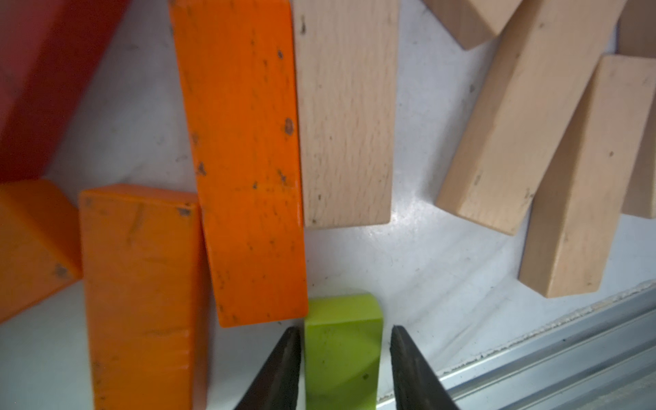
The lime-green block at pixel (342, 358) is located 0.014 meters from the end effector's fingertips.
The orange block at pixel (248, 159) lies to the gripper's left.
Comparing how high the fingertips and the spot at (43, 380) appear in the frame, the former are higher.
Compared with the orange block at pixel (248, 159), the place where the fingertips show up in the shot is lower.
